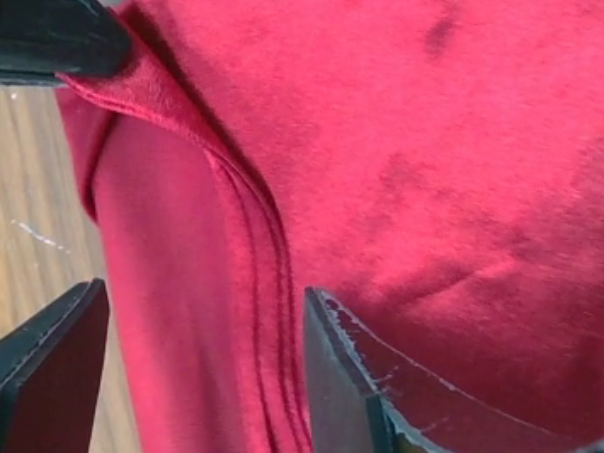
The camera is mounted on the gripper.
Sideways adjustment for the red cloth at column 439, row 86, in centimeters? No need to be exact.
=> Best guess: 5 cm to the right.
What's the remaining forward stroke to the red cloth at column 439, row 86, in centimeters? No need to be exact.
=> Approx. 3 cm.
